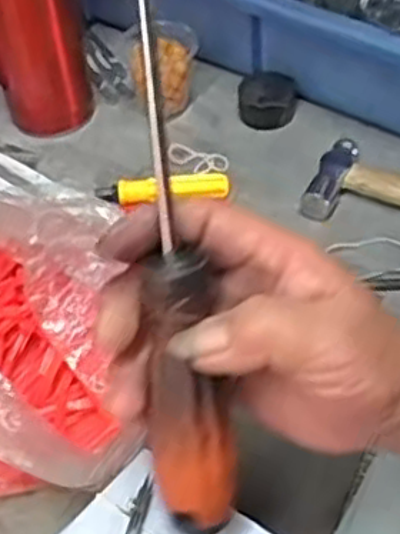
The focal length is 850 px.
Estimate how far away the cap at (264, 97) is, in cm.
58.0
